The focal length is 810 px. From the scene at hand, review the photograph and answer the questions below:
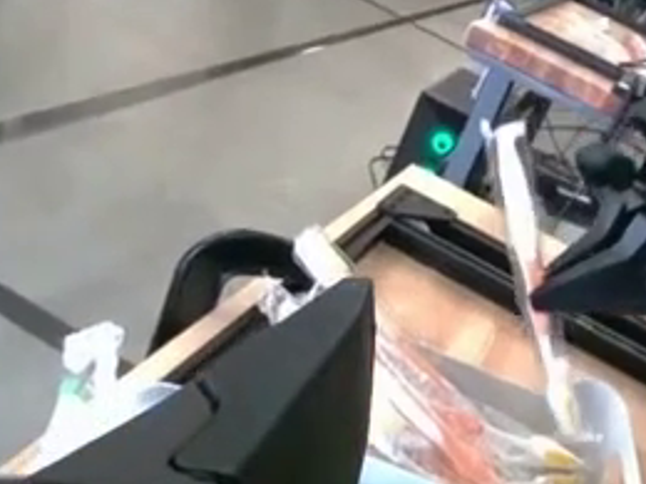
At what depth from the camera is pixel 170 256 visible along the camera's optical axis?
212.3cm

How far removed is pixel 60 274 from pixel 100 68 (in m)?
1.229

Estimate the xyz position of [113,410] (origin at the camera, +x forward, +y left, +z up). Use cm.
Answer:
(35.3, 8.4, -6.9)

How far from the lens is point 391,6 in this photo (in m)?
4.810

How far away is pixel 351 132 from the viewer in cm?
318.9

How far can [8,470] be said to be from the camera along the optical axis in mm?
404

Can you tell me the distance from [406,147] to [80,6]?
5.599ft

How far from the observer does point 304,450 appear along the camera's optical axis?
0.075 meters

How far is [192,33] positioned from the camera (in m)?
3.546

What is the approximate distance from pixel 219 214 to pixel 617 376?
1818mm

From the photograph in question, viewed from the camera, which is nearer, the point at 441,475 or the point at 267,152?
the point at 441,475

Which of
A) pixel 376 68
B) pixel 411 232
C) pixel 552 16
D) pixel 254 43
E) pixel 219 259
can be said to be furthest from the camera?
pixel 376 68

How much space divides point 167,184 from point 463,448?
209.9cm

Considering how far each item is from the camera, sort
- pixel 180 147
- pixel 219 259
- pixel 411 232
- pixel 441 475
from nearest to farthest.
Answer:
pixel 441 475, pixel 219 259, pixel 411 232, pixel 180 147

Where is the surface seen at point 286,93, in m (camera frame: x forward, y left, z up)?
(3.323, 0.136, 0.610)

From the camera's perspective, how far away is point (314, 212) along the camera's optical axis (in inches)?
100.55

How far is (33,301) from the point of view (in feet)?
6.024

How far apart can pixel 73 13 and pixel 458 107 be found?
176.6cm

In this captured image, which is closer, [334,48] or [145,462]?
[145,462]

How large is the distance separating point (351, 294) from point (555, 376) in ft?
1.250

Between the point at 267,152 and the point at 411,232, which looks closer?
the point at 411,232

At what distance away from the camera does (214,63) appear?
10.968 feet

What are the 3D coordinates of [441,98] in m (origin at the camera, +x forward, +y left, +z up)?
(2.279, -0.342, 0.415)
